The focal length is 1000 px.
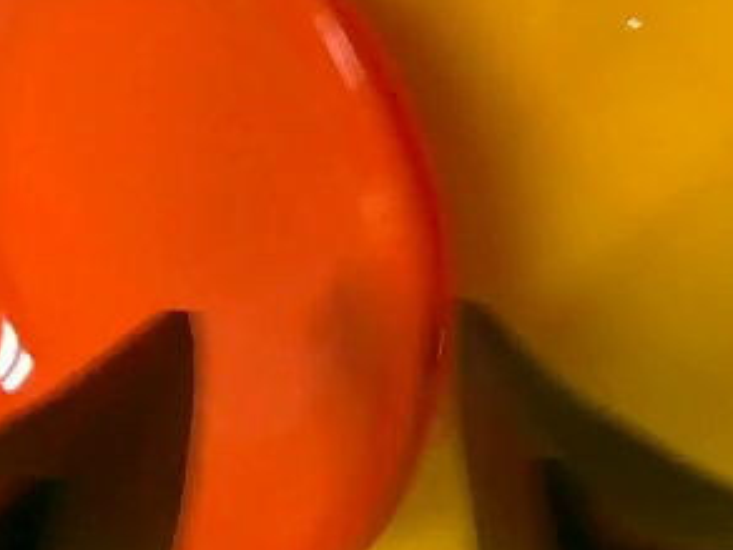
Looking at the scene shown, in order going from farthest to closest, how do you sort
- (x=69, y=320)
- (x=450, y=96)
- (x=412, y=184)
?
1. (x=69, y=320)
2. (x=450, y=96)
3. (x=412, y=184)

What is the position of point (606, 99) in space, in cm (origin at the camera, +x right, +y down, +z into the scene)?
(4.0, -2.9, 16.3)

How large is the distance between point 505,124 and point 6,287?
0.118 metres

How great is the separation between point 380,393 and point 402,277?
23mm

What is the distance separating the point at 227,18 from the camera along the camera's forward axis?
167 millimetres

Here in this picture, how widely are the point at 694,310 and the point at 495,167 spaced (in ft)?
0.137

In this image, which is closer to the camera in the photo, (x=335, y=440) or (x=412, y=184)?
(x=412, y=184)

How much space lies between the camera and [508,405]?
10.3cm

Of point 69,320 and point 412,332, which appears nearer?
point 412,332

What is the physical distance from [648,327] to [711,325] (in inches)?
0.42

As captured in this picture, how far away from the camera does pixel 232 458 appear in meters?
0.195

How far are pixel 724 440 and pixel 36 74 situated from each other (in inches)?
5.79

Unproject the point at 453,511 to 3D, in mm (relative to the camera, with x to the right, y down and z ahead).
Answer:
(9, 24, 102)

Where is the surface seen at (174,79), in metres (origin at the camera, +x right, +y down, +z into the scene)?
(-0.035, -0.036, 0.178)

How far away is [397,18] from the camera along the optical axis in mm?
175

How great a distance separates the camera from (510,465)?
88 mm

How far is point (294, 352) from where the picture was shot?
7.22 inches

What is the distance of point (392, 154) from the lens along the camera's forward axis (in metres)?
0.147

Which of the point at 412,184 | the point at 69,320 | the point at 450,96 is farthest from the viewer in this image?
the point at 69,320

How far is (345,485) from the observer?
17.6 centimetres

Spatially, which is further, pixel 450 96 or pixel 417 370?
pixel 450 96

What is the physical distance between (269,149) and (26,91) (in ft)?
0.197

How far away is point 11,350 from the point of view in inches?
8.73
